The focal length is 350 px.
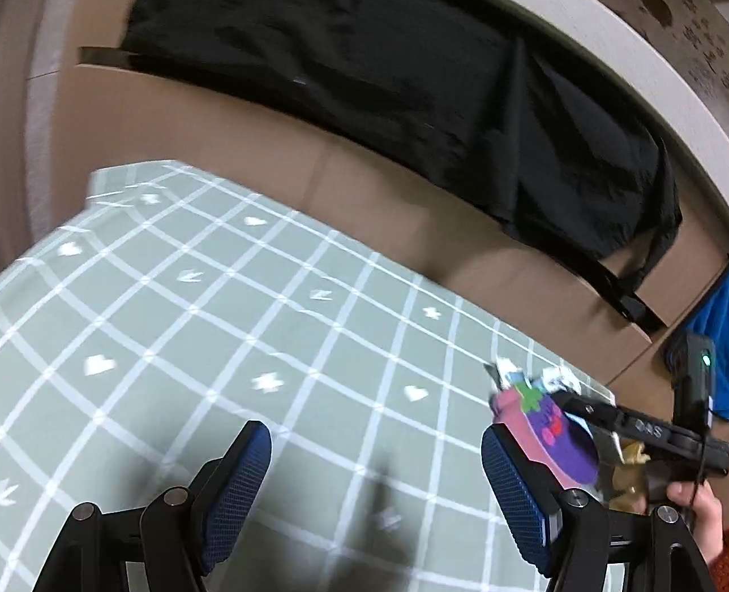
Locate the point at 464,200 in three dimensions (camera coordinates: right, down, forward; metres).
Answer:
(0.094, -0.092, 0.312)

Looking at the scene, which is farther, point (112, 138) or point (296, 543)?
point (112, 138)

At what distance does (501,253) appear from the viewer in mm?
330

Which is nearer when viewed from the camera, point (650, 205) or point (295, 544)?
point (295, 544)

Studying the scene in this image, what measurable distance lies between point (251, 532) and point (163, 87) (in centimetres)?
43.8

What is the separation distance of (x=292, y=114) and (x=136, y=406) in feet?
0.955

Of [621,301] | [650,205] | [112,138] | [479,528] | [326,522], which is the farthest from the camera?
[112,138]

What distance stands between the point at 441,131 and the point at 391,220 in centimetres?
10.6

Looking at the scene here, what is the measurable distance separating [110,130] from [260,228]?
30.4cm

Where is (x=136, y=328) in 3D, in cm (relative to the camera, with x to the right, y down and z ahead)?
(-14.3, 1.7, 18.3)

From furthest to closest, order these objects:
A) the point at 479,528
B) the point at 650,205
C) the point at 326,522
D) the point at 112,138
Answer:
the point at 112,138 → the point at 650,205 → the point at 479,528 → the point at 326,522

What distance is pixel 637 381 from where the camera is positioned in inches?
14.11

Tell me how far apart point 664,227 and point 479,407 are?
257mm

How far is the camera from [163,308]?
0.204 meters

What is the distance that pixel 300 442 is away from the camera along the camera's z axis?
0.178 meters

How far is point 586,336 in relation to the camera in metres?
0.349

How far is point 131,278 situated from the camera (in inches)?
8.17

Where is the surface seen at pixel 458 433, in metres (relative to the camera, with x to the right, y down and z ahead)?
(0.067, 0.098, 0.228)

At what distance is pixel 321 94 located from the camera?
0.273 meters

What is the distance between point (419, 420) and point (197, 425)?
14.3cm

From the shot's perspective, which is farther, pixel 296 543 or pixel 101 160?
pixel 101 160

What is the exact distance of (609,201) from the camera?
25.9 centimetres

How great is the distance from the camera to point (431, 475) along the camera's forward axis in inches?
7.61
